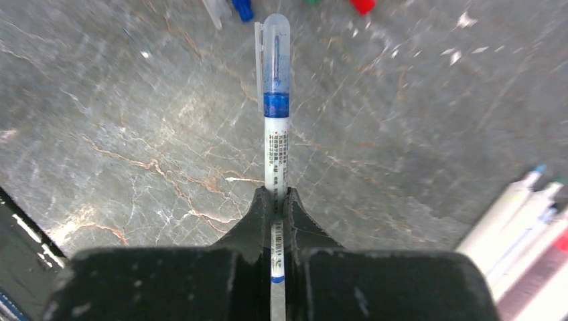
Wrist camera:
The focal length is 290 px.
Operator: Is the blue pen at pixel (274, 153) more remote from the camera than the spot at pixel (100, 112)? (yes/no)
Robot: no
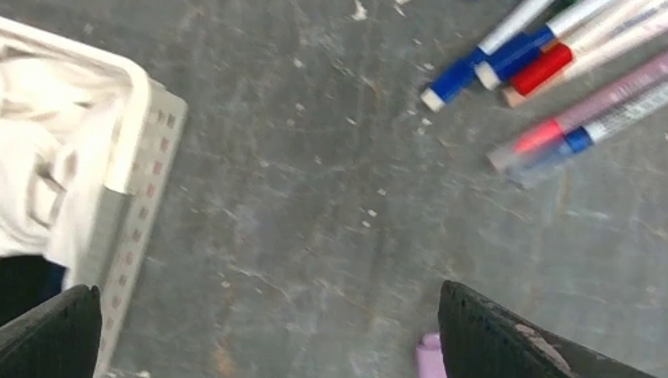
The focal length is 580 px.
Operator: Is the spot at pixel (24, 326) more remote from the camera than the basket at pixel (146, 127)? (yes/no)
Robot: no
